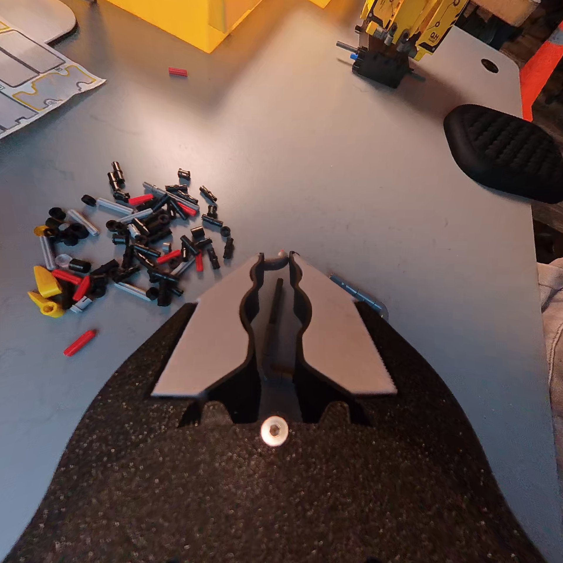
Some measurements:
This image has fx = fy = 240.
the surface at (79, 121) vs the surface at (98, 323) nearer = the surface at (98, 323)
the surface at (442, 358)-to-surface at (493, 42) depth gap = 0.26 m
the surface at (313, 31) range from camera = 0.31 m
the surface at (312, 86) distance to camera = 0.27 m
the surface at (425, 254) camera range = 0.22 m
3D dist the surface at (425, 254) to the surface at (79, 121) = 0.31 m
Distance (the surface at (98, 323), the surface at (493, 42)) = 0.77 m
